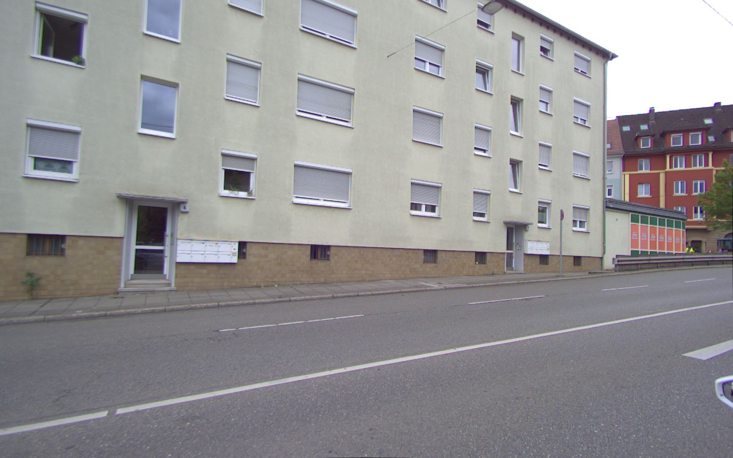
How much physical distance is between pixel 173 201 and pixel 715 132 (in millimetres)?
67407

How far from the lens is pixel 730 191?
32.6 metres

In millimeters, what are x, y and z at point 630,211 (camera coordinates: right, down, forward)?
(16788, -1235, 24153)

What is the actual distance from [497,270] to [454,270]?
266 cm

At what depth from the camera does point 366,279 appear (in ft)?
45.5

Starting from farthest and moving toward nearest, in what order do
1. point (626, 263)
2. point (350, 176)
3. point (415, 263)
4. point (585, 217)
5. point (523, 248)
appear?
1. point (585, 217)
2. point (626, 263)
3. point (523, 248)
4. point (415, 263)
5. point (350, 176)

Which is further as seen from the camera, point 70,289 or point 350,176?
point 350,176

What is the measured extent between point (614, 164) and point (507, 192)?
46.8m

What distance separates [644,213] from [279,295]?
2534cm

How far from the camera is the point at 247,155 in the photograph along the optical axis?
1204 centimetres

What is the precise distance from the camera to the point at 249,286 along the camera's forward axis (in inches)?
465

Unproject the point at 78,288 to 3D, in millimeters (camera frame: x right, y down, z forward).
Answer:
(-7607, 1429, 9813)

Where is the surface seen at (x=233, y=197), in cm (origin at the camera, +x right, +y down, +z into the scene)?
(-425, -103, 1177)

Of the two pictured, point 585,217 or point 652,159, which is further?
point 652,159

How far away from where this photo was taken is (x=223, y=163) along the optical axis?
463 inches

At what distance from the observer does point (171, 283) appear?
10.9 meters

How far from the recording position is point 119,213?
1031cm

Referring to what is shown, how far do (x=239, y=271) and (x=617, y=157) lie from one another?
5931 centimetres

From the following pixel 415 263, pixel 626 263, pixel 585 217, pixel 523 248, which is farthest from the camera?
pixel 585 217

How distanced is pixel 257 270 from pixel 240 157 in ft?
11.6

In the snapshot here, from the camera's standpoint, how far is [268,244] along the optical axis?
12.3 meters

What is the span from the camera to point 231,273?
11.7 meters
